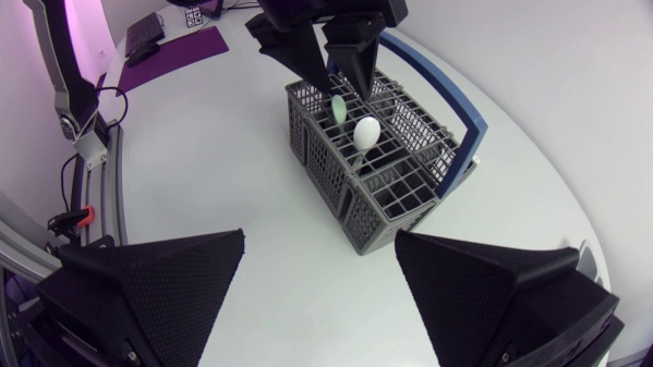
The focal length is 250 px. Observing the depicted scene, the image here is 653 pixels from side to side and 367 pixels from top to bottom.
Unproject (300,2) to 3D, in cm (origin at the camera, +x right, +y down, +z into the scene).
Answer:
(-1.7, -12.2, 13.4)

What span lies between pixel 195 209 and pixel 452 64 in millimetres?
775

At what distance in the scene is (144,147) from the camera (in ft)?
1.237

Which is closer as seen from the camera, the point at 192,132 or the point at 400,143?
the point at 400,143

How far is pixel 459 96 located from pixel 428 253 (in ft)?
0.473

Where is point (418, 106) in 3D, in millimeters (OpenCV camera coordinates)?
(122, -101, 301)

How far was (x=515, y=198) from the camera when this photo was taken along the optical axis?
384mm

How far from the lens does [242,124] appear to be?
421 millimetres

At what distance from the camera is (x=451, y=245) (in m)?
0.074

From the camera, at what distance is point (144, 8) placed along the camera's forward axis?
82.6 centimetres

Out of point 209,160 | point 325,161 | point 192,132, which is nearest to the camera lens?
point 325,161

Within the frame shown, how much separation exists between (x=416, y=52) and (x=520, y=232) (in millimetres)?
376

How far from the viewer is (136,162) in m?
0.357

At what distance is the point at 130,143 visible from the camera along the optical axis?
1.248 ft

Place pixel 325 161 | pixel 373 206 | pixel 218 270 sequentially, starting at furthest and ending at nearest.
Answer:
pixel 325 161
pixel 373 206
pixel 218 270

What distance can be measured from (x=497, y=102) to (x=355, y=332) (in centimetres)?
68.1

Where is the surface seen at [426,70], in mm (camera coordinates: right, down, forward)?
(84, -93, 179)

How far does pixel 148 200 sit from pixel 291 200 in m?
0.236

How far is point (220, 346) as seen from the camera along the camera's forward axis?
232 millimetres

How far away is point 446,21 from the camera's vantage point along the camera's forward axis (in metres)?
0.564

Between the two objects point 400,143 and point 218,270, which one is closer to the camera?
point 218,270

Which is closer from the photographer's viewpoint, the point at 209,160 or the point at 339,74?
the point at 339,74

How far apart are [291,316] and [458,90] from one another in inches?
11.53
